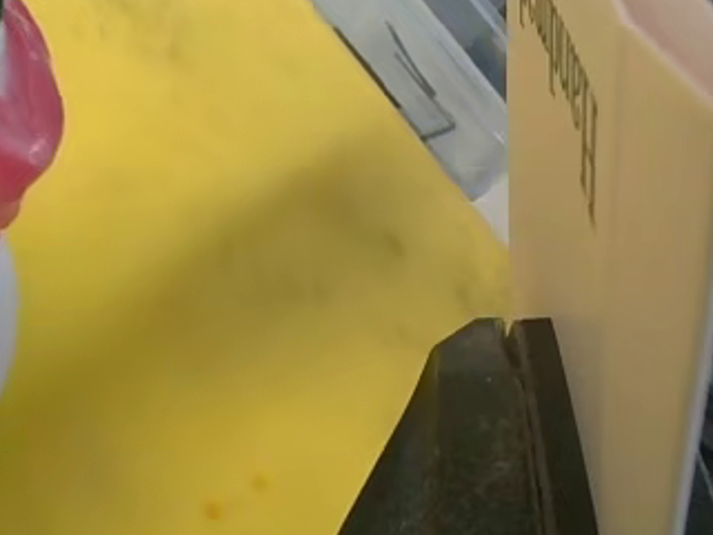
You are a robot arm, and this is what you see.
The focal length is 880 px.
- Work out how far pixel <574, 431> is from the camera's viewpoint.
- Close to 0.066 meters.
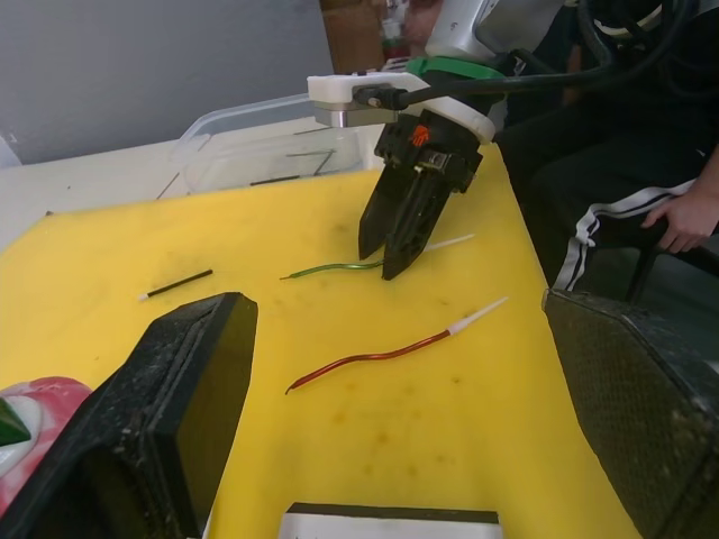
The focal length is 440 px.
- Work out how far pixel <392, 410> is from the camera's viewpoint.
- Close to 0.214 meters.
